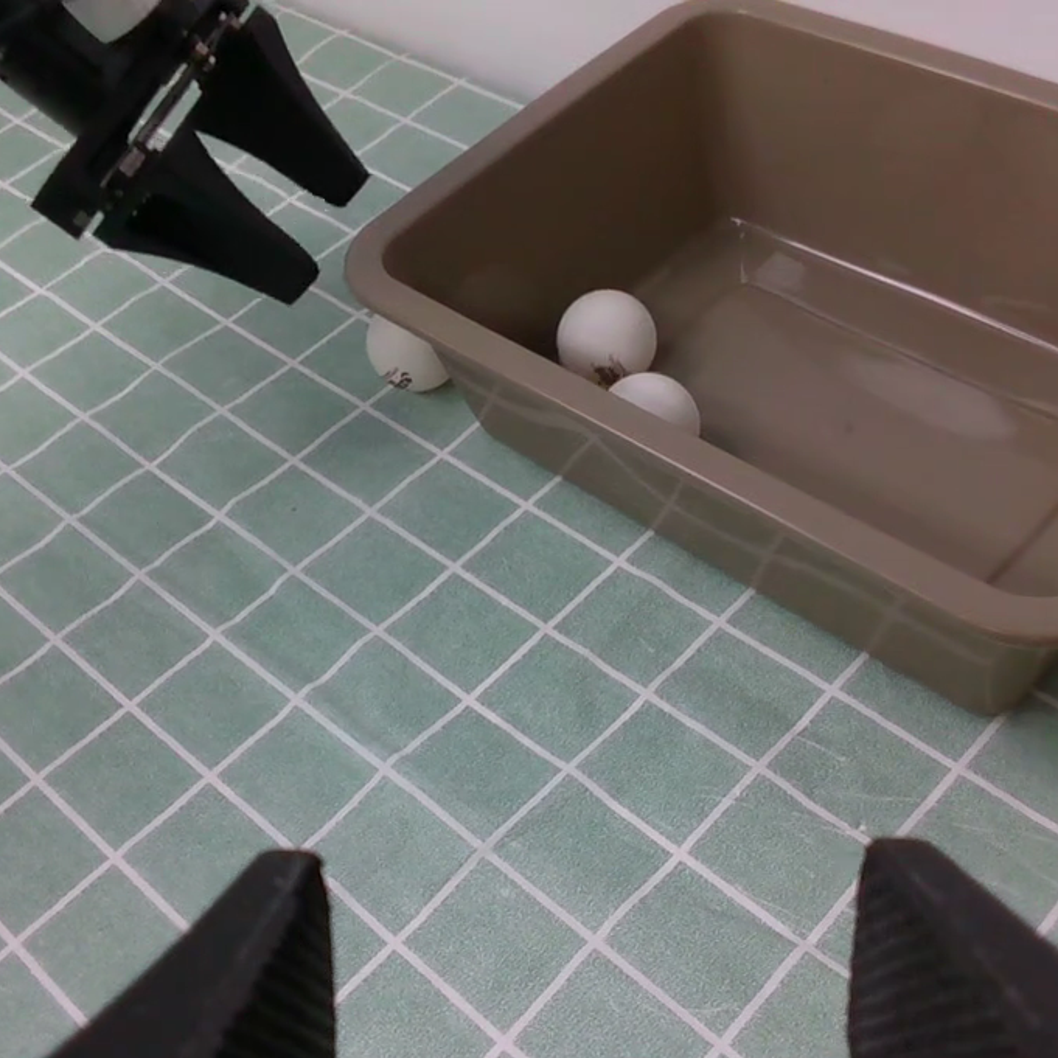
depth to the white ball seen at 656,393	52cm
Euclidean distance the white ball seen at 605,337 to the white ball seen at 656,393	5cm
